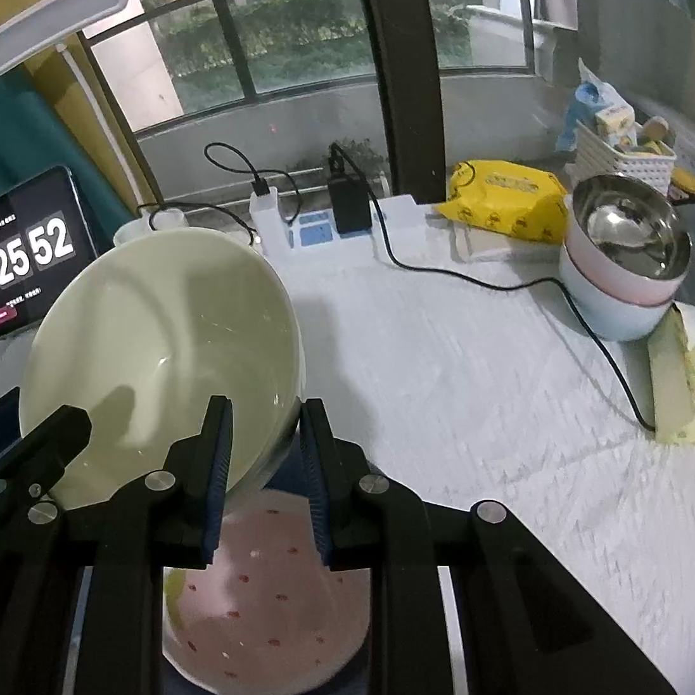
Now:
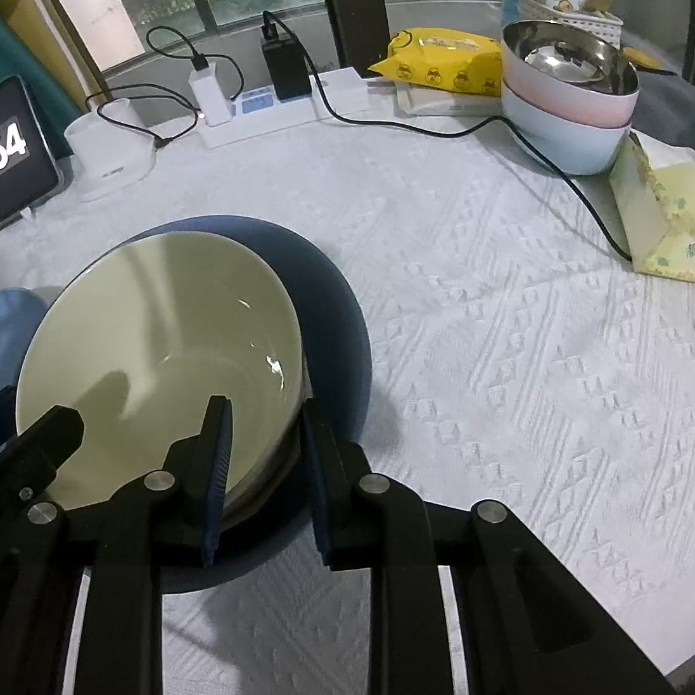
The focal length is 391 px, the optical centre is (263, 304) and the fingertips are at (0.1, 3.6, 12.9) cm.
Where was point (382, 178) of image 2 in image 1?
[439, 341]
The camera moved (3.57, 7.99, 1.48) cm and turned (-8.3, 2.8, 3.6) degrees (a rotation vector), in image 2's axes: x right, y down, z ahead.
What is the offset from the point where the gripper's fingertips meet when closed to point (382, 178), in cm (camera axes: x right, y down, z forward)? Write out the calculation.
In image 1: (439, 341)
Lens distortion: too large to triangulate
Depth by eye ≈ 29.4 cm
Right of the camera ≈ 9.6 cm
Down from the camera ≈ -10.2 cm
From the fingertips = (right, down, depth) − fingertips = (9.6, -10.2, 29.4) − (0.1, 3.6, 12.9) = (9.5, -13.8, 16.5) cm
Between the fingers? no
